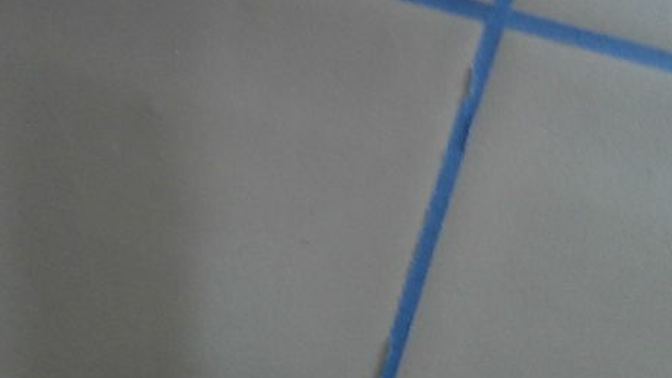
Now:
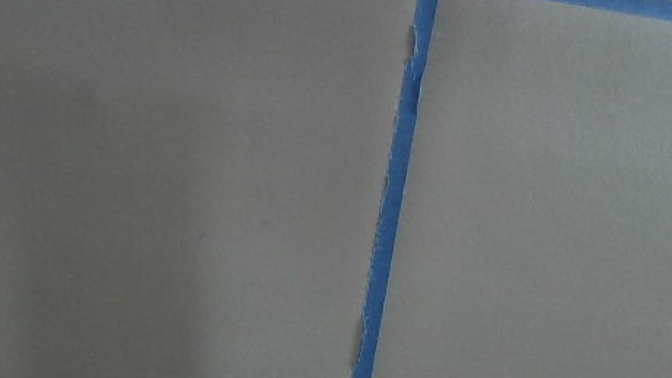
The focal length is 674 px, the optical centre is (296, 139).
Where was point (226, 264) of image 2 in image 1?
[266, 279]
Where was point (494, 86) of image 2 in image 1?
[542, 134]
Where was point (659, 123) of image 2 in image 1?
out of view
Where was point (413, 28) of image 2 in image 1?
[471, 71]
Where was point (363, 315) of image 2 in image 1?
[391, 338]
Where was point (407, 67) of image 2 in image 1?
[460, 108]
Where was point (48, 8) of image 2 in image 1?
[116, 17]
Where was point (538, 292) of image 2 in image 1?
[558, 331]
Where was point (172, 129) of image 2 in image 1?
[227, 146]
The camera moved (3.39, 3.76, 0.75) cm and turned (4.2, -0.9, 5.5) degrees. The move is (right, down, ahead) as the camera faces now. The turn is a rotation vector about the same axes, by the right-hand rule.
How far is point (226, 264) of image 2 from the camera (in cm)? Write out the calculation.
In image 1: (266, 279)
Lens distortion: small
Corrected for the turn = (266, 279) rotated by (-4.2, 0.9, -5.5) degrees = (292, 333)
Shift in y = 333 - 264 = 69 px
Pixels from centre = 333 - 139 = 194 px
Depth = (focal length * move down - pixels from centre * move ahead) / shift = (674 * 3.76 - 194 * 0.75) / 69 = (2534.24 - 145.5) / 69 = 2388.74 / 69 = 34.6 cm
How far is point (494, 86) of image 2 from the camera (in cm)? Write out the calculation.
In image 1: (542, 134)
Lens distortion: small
Corrected for the turn = (542, 134) rotated by (-4.2, 0.9, -5.5) degrees = (555, 159)
Shift in y = 159 - 86 = 73 px
Pixels from centre = 159 - 139 = 20 px
Depth = (focal length * move down - pixels from centre * move ahead) / shift = (674 * 3.76 - 20 * 0.75) / 73 = (2534.24 - 15) / 73 = 2519.24 / 73 = 34.5 cm
